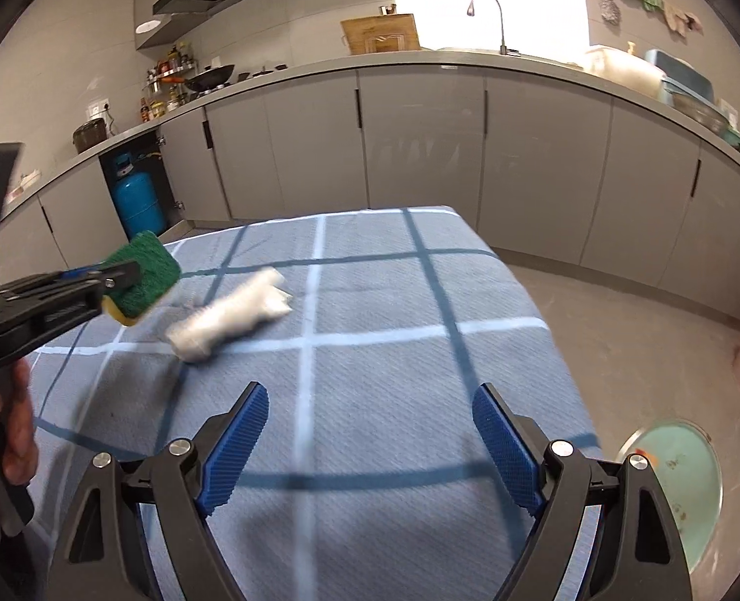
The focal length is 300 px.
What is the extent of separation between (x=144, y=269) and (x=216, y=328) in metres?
0.07

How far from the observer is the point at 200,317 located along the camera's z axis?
0.20m

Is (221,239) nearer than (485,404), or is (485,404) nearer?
(485,404)

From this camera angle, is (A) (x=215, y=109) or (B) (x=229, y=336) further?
(A) (x=215, y=109)

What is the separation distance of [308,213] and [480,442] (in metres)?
1.29

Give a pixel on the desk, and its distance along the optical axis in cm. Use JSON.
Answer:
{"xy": [417, 377], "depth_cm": 18.7}

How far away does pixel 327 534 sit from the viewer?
4.59 inches

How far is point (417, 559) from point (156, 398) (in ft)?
0.68

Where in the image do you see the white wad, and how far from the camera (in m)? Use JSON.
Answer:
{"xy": [230, 318], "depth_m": 0.210}

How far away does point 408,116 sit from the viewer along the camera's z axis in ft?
2.87

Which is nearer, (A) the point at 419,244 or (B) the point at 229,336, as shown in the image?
(B) the point at 229,336

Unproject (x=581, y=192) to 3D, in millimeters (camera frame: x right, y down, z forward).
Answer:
(707, -367, 789)

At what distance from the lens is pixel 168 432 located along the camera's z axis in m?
0.16

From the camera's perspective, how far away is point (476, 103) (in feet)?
2.50

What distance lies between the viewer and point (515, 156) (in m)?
0.82

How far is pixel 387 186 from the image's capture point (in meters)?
1.08

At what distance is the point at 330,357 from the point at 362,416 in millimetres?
52

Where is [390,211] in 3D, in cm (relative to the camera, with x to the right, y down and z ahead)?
(2.6, -11.2, 37.2)

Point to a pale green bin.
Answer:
(682,491)

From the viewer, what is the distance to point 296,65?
132.0 centimetres

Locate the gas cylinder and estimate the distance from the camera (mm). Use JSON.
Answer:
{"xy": [136, 200], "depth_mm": 1332}

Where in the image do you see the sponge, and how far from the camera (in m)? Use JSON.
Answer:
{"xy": [144, 273], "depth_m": 0.179}
